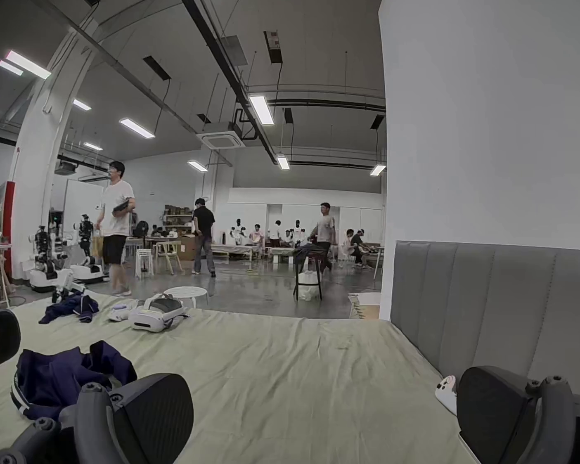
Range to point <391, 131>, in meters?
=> 1.37
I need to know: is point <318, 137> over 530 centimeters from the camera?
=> Yes
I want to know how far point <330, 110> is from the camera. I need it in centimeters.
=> 705
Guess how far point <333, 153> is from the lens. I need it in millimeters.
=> 7926
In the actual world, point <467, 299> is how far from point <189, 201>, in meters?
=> 8.65
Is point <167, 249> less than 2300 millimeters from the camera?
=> No
